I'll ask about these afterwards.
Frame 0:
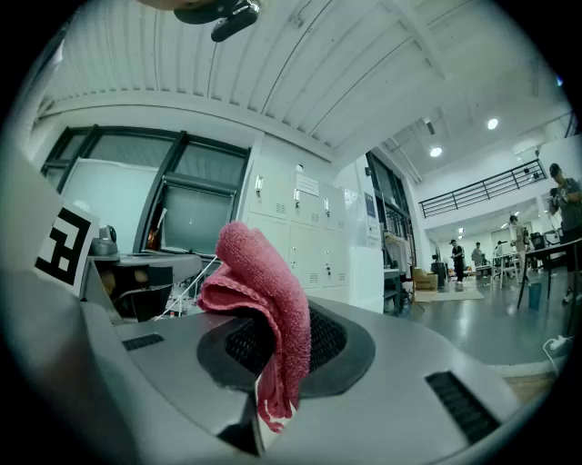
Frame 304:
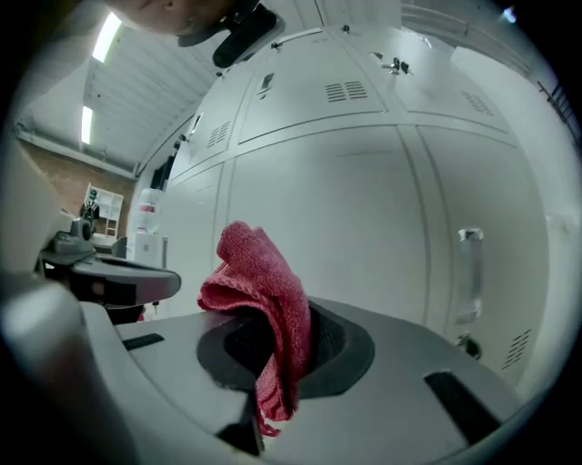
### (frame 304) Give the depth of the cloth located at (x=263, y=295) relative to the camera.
0.2 ft.

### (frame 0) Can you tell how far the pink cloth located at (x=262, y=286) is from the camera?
0.2 ft.

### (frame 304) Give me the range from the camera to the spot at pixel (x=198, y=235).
0.7 ft.

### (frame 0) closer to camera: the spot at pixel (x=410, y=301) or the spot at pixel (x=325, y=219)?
The spot at pixel (x=325, y=219).

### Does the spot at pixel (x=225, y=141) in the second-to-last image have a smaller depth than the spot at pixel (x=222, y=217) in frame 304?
No.

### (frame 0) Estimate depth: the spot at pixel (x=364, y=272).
3.8 ft.

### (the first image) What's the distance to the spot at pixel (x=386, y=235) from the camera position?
7.6 ft.

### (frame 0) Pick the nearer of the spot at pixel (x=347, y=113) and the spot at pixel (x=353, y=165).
The spot at pixel (x=347, y=113).

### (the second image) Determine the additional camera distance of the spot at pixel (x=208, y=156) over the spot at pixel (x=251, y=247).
0.6 ft.

